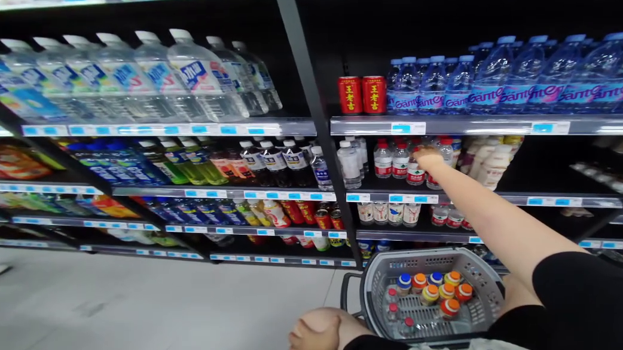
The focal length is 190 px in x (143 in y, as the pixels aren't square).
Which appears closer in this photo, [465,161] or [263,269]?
[465,161]

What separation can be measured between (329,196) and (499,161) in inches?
21.34

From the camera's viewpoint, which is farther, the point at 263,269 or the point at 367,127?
the point at 263,269

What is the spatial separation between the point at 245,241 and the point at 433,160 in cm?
143.2

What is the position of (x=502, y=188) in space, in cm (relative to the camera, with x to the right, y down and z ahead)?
(120.8, 11.4, 91.4)

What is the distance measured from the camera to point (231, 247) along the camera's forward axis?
1466 mm

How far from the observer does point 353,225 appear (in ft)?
2.457

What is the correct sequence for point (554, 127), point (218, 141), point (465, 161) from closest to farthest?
point (554, 127) → point (465, 161) → point (218, 141)

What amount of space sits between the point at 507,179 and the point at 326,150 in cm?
119.9

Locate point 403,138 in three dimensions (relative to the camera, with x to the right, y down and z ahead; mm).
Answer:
(333, -185, 652)

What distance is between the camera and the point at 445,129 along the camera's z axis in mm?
461

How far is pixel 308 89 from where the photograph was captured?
42.5 cm

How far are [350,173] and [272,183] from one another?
292mm

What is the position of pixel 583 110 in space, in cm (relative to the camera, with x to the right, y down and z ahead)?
(66.3, -22.4, 29.2)

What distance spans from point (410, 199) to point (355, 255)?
559 mm

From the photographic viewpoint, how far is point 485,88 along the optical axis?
342mm

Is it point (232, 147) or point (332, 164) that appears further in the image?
point (232, 147)

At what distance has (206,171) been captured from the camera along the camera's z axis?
84.3 cm

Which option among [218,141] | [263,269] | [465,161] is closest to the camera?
[465,161]

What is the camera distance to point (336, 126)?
0.479 meters

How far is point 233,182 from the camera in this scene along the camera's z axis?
871mm

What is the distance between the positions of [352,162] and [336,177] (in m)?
0.079

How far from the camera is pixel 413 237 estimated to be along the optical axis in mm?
803
